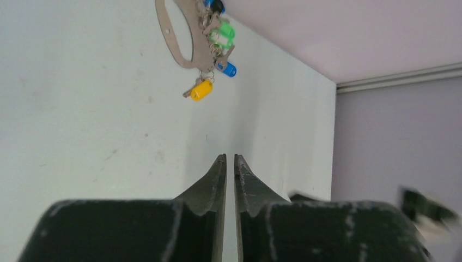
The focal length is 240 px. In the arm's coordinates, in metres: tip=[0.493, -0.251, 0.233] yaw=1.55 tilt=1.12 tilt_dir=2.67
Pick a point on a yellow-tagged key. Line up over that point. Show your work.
Yellow-tagged key: pixel (202, 90)
Where the gripper would land: (122, 155)
Offset right in the picture ≈ 0.121 m
Offset up in the picture ≈ 0.107 m
Picture right, in the arm's axes = (cos(yaw), sin(yaw)) = (cos(1.55), sin(1.55)) = (0.021, 1.000)
Picture up, in the arm's axes = (-sin(yaw), cos(yaw)) = (-1.000, 0.021)
Move = offset right × picture right + offset up × picture up = 0.121 × (0.021, 1.000) + 0.107 × (-1.000, 0.021) = (-0.104, 0.123) m
Target = tip + move = (0.493, -0.251) + (-0.104, 0.123) = (0.389, -0.128) m
Distance to move = √((-0.104)² + 0.123²) = 0.161 m
Lined up to begin with (within 0.02 m)? 0.161 ≥ 0.02, so no
